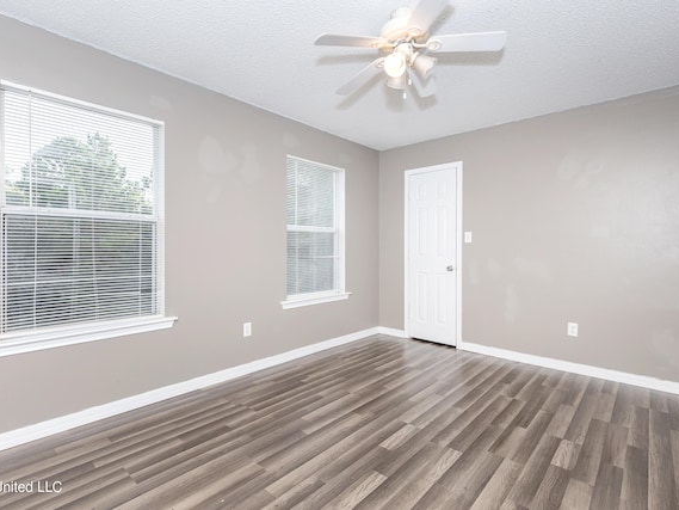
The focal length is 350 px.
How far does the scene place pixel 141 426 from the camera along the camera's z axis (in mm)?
2323

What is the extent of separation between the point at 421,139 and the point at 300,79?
2.00 meters

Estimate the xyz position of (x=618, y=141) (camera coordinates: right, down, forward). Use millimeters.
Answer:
(2503, -1017, 3156)

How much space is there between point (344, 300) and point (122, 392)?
2.48 m

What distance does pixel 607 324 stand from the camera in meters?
3.22

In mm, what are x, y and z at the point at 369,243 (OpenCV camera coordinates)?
(403, -162, 4765)

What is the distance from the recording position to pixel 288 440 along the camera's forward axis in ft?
7.14

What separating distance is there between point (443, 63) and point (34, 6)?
257 cm

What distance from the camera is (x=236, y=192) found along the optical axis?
3.23 metres

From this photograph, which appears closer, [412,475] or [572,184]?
[412,475]

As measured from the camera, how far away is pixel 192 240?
2.92 m

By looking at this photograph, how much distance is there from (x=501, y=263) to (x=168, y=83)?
359 cm

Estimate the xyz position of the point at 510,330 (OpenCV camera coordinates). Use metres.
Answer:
(1.83, 0.80, 3.77)

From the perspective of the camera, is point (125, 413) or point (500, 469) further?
point (125, 413)

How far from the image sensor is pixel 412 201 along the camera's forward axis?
4.58 metres

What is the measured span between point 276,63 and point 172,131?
38.6 inches

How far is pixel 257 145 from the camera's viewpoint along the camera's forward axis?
11.1 feet

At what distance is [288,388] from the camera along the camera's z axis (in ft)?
9.67

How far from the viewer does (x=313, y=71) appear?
8.89 feet

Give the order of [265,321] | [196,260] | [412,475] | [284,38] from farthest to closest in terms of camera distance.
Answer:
[265,321] > [196,260] > [284,38] > [412,475]

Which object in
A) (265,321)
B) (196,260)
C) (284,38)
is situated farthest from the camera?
(265,321)

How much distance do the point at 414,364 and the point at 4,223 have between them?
337cm

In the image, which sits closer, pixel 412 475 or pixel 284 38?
pixel 412 475
